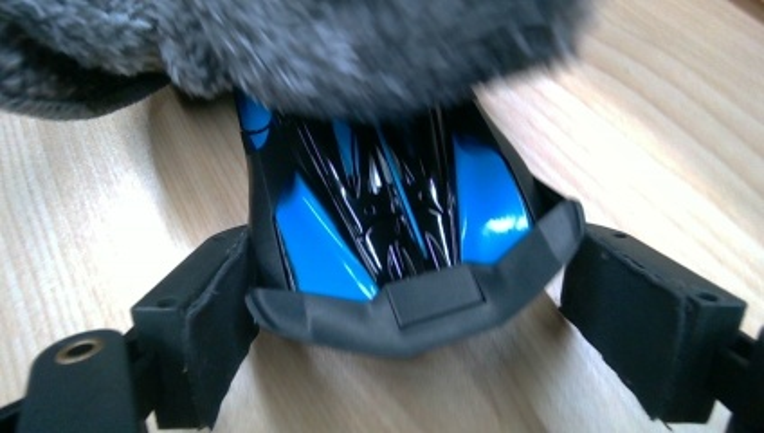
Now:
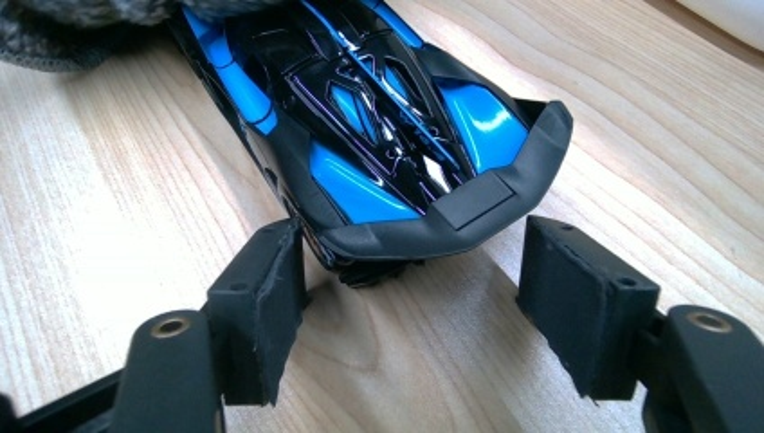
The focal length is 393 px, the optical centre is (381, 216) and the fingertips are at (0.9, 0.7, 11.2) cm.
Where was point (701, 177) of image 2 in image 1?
[757, 176]
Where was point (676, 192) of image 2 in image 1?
[729, 190]
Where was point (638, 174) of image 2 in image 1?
[692, 171]
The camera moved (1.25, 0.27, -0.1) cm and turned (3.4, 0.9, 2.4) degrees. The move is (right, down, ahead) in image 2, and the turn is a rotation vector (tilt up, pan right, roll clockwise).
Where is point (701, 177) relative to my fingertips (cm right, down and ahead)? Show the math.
Same point in image 1: (757, 176)
Lens distortion: small
Without the rotation = (757, 176) rotated by (-3.4, -0.9, -2.4) degrees = (742, 185)
Parallax in x = 742 - 701 = 41 px
Pixels from centre = 742 - 381 = 361 px
Depth = (focal length * move right - pixels from centre * move ahead) / parallax = (393 * 1.25 - 361 * (-0.1)) / 41 = (491.25 - (-36.1)) / 41 = 527.35 / 41 = 12.9 cm
Right of the camera = (x - centre x) * depth / focal length = (701 - 381) * 12.9 / 393 = 10.5 cm
Down from the camera = (y - centre y) * depth / focal length = (177 - 216) * 12.9 / 393 = -1.3 cm
Offset = (right, down, depth) - fingertips = (10.5, -1.3, 12.9) - (0.9, 0.7, 11.2) = (9.6, -2.0, 1.7) cm
Between the fingers? no
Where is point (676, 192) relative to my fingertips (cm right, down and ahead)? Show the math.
Same point in image 1: (729, 190)
Lens distortion: small
Without the rotation = (729, 190) rotated by (-3.4, -0.9, -2.4) degrees = (716, 199)
Parallax in x = 716 - 676 = 40 px
Pixels from centre = 716 - 381 = 335 px
Depth = (focal length * move right - pixels from centre * move ahead) / parallax = (393 * 1.25 - 335 * (-0.1)) / 40 = (491.25 - (-33.5)) / 40 = 524.75 / 40 = 13.1 cm
Right of the camera = (x - centre x) * depth / focal length = (676 - 381) * 13.1 / 393 = 9.8 cm
Down from the camera = (y - centre y) * depth / focal length = (192 - 216) * 13.1 / 393 = -0.8 cm
Offset = (right, down, depth) - fingertips = (9.8, -0.8, 13.1) - (0.9, 0.7, 11.2) = (8.9, -1.5, 1.9) cm
Between the fingers? no
